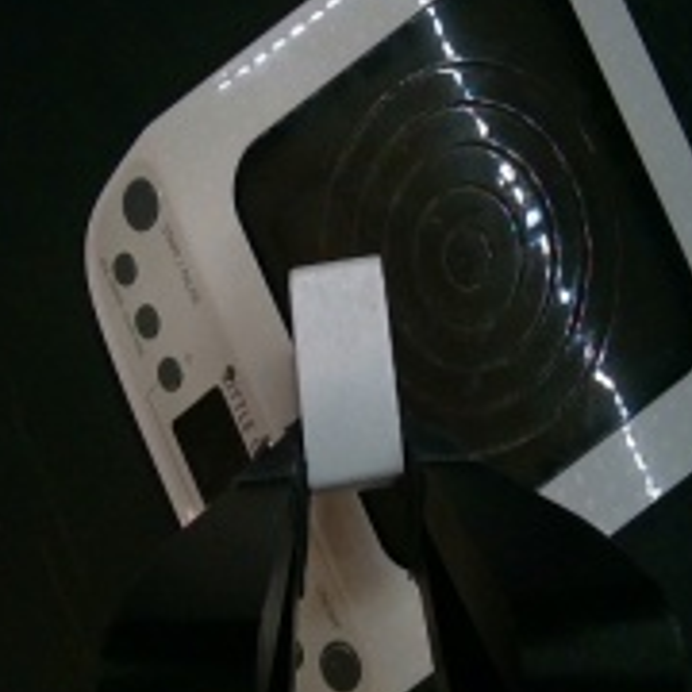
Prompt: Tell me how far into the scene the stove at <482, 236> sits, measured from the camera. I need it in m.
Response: 0.201 metres from the camera.

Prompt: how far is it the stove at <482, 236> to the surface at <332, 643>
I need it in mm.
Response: Roughly 108 millimetres.

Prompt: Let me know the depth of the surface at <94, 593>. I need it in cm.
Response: 20.2 centimetres from the camera.

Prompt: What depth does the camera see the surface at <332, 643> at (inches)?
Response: 7.1 inches, roughly.

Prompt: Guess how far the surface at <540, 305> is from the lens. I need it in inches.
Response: That's 7.9 inches.

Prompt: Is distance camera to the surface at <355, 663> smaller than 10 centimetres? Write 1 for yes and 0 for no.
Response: 0

